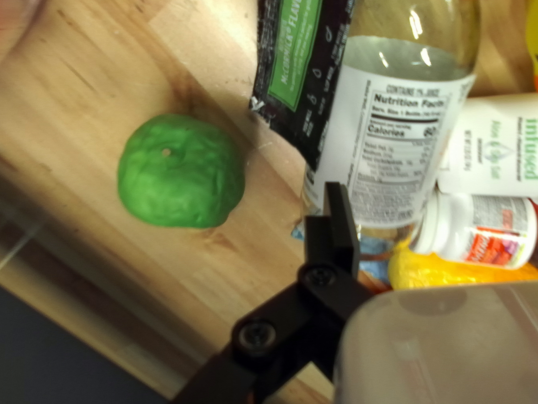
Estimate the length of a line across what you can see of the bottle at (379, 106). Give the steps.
True size: about 5.7 cm
Edges: (335, 94), (451, 128)
Size in pixels = sqrt((451 - 335)^2 + (128 - 94)^2) = 121 px
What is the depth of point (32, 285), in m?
0.38
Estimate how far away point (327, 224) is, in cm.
12.8
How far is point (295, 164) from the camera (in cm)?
27.9
